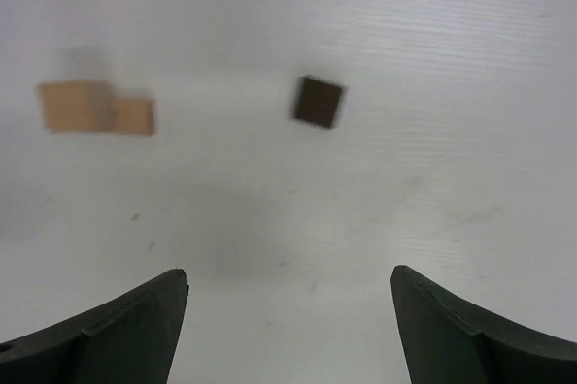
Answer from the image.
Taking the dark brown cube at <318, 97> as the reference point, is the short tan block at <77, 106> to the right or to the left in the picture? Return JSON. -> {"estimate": "left"}
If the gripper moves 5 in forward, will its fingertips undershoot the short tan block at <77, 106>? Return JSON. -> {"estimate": true}
